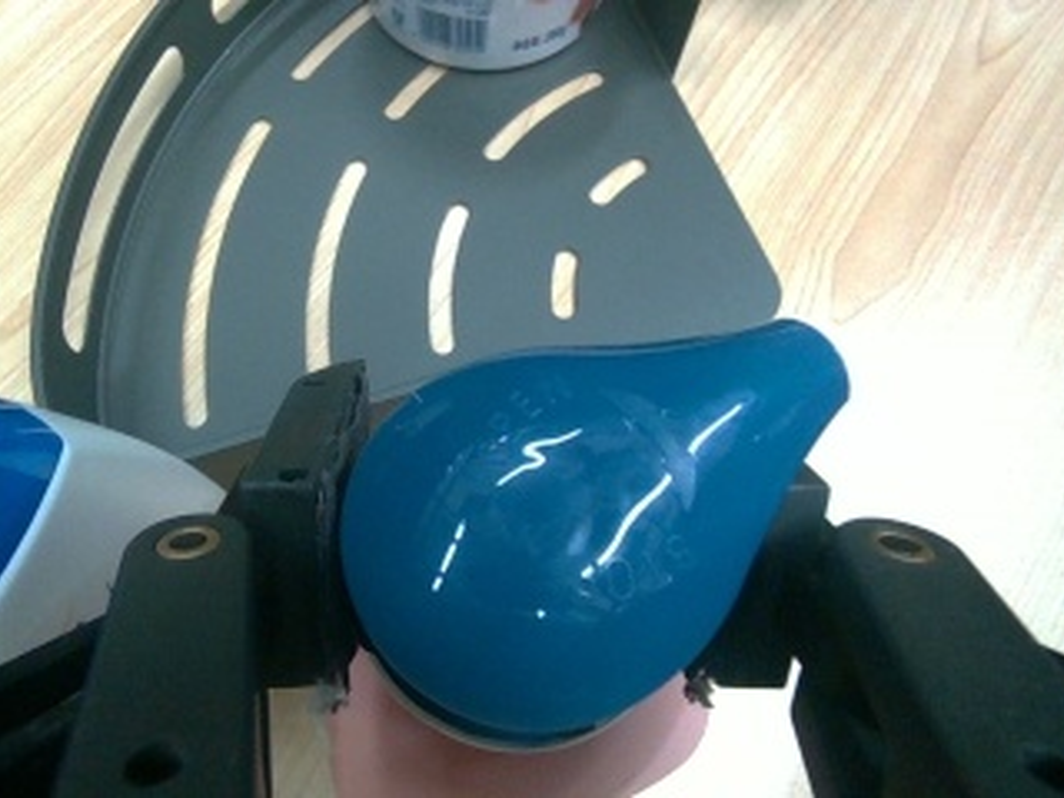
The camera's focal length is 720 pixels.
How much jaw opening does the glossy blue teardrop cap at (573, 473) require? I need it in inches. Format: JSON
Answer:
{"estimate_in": 1.9}
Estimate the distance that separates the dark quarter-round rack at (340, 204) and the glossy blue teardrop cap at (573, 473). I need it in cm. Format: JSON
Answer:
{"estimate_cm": 19.8}
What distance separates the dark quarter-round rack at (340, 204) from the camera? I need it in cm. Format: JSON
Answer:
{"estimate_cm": 25.2}
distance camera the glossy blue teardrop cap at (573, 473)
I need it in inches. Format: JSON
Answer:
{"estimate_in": 2.9}
